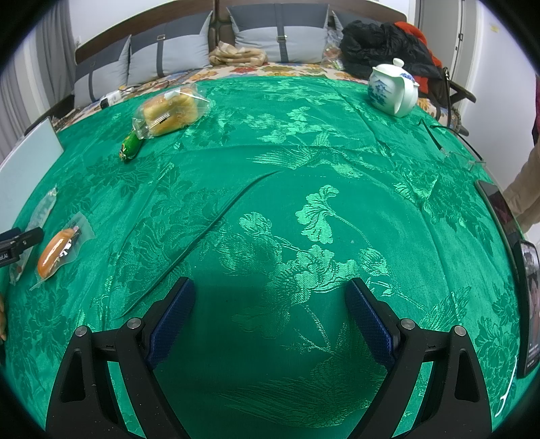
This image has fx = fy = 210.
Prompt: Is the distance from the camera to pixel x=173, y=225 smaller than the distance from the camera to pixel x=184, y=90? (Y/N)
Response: Y

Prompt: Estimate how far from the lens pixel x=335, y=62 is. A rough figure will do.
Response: About 83 cm

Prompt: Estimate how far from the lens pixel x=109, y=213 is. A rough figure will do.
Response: About 16 cm

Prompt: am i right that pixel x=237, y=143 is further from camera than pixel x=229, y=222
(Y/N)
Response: Y

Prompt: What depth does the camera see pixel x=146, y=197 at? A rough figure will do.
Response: About 16 cm

